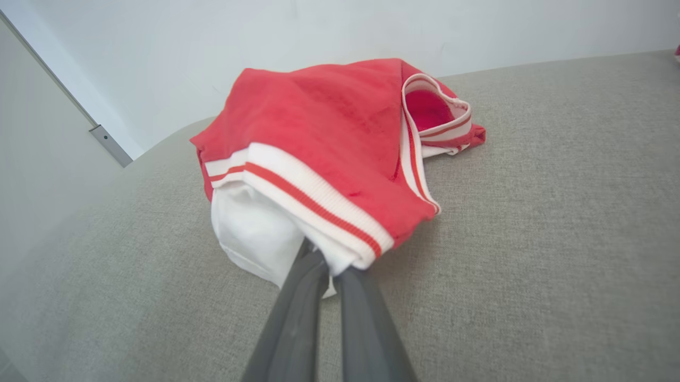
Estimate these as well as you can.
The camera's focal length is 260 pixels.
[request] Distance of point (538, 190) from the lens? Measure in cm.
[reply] Point (538, 190) sits about 15.4 cm away.
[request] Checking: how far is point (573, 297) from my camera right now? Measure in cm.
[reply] Approximately 11.2 cm.
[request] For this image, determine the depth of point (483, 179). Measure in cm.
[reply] It's 17.2 cm away.
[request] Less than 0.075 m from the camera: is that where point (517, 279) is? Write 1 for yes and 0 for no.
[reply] 0
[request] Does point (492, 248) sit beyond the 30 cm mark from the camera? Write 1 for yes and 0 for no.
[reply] 0
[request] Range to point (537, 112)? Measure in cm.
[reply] Point (537, 112) sits about 20.8 cm away.
